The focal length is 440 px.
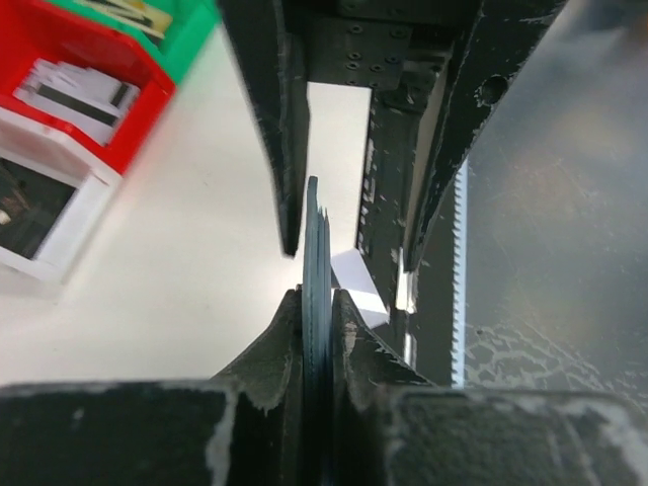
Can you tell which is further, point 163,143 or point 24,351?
point 163,143

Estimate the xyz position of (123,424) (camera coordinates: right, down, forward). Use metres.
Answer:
(-0.015, 0.014, 0.032)

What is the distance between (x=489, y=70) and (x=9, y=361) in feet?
1.462

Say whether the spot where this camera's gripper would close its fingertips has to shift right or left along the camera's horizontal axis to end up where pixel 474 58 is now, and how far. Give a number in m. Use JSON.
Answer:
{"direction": "right", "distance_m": 0.044}

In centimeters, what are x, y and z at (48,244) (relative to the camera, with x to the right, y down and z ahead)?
(-24.1, 0.1, 38.1)

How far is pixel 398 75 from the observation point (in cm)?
17.8

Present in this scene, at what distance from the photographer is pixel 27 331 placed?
1.298 ft

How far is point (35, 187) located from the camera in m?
0.419

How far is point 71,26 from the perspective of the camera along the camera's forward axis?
16.80 inches

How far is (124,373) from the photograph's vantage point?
1.312 feet

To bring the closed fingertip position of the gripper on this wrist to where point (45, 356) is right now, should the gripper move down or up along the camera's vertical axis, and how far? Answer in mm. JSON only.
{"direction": "down", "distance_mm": 84}

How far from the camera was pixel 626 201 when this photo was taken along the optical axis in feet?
1.901

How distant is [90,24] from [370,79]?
368 mm

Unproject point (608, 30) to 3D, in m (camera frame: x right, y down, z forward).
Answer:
(0.451, -0.337, 0.688)

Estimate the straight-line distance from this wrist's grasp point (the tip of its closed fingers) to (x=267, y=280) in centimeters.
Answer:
31.1

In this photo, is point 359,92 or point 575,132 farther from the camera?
point 575,132

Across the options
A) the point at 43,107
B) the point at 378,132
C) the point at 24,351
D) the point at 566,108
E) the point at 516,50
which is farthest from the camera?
the point at 566,108

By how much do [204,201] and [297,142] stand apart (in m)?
0.333

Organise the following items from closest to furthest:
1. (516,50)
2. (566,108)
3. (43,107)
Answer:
(516,50)
(43,107)
(566,108)

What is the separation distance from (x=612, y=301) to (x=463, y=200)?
0.217 m

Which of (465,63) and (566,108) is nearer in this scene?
(465,63)

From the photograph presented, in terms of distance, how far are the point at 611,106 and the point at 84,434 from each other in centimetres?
77.3

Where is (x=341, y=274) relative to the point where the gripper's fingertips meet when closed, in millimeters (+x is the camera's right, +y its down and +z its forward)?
(20, 15, 321)

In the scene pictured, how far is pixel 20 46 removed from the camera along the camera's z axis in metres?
0.457

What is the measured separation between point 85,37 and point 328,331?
0.467 metres

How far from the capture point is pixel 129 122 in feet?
1.424

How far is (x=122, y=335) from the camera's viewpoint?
41.0 centimetres
